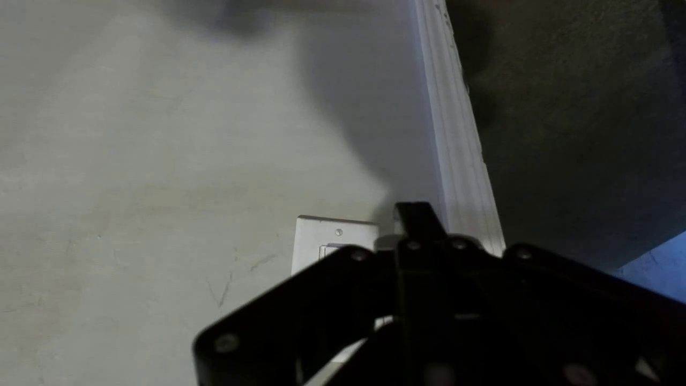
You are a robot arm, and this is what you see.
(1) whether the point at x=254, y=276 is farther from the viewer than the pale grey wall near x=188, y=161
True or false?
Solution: False.
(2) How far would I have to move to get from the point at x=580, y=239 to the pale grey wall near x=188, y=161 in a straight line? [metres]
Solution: 2.237m.
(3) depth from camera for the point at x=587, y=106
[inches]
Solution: 65.9in.
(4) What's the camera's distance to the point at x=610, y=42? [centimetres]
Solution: 152.3cm.
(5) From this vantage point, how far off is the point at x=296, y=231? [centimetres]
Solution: 36.6cm.
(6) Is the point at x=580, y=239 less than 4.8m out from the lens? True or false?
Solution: True.
